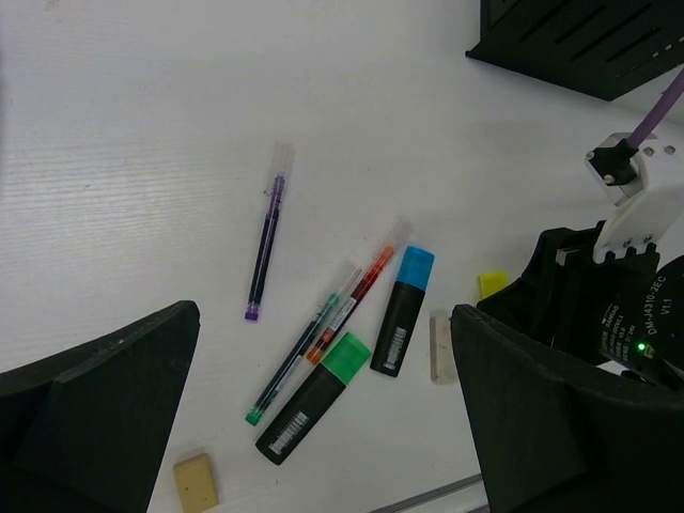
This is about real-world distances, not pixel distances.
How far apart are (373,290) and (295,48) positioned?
0.699ft

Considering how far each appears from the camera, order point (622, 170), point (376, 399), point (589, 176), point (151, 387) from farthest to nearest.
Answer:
point (589, 176)
point (376, 399)
point (622, 170)
point (151, 387)

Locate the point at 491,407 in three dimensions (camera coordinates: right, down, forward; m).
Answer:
(0.041, 0.039, 0.111)

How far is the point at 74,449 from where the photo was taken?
8.1cm

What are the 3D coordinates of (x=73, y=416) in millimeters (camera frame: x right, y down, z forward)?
(-52, 30, 81)

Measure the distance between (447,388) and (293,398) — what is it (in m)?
0.133

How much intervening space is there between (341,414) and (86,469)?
0.250 metres

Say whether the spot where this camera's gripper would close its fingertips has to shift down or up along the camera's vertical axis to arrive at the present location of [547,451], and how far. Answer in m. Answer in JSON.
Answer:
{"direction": "down", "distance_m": 0.020}

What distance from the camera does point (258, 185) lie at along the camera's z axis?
1.060 feet

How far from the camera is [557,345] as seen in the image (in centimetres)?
26.5

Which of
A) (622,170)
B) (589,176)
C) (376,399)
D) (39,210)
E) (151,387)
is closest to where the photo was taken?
(151,387)

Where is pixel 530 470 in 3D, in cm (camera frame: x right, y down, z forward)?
(4.1, 4.4, 8.8)

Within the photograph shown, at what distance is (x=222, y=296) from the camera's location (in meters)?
0.303

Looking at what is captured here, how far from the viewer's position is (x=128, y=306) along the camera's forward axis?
28.3 centimetres

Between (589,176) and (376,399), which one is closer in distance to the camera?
(376,399)

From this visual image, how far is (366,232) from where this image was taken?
34.6 cm

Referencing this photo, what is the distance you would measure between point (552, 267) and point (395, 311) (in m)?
0.117

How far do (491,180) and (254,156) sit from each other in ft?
0.722

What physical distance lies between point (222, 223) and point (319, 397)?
14.5cm

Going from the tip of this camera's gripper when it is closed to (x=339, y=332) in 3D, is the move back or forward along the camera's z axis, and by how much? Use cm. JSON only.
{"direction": "forward", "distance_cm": 17.2}

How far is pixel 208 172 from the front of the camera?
1.026 ft

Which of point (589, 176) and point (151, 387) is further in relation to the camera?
point (589, 176)

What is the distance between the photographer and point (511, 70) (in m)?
0.419

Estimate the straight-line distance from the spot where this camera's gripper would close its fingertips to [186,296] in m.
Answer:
0.178

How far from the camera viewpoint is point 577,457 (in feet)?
0.231

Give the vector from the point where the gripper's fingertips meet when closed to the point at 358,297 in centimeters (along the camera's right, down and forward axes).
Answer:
(2.2, 1.0, 17.9)
